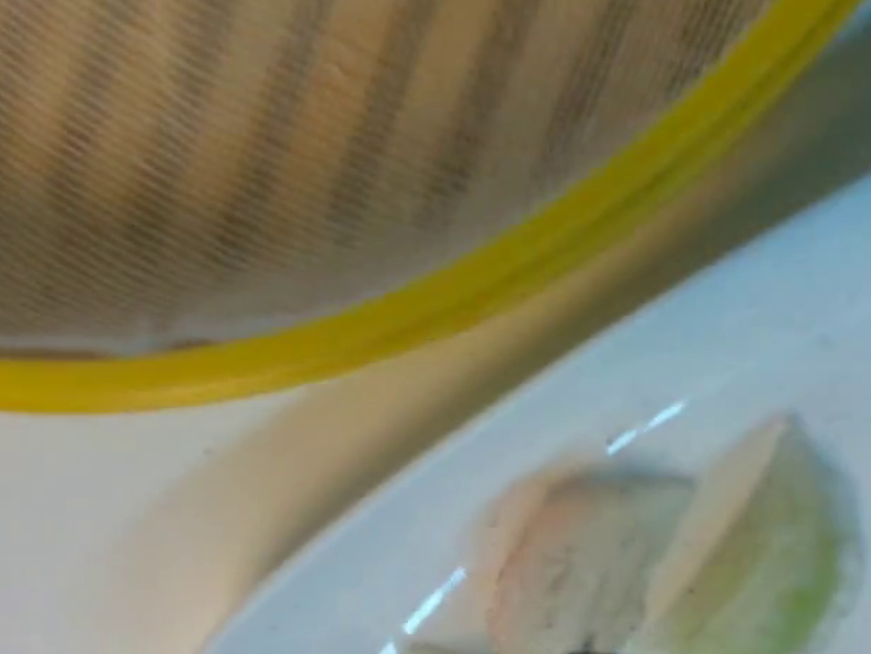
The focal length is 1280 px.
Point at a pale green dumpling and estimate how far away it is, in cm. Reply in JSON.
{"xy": [759, 604], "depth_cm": 21.6}
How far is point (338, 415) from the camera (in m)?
0.222
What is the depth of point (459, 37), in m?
0.182
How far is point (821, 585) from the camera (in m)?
0.214
